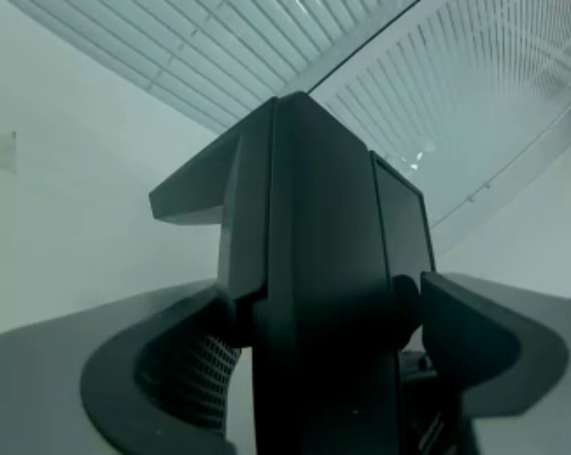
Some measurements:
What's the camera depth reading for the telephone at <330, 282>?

101 mm.

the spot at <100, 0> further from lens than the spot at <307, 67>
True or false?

False.

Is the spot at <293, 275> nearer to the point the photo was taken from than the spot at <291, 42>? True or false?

True.

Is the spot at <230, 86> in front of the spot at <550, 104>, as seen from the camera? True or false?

True.

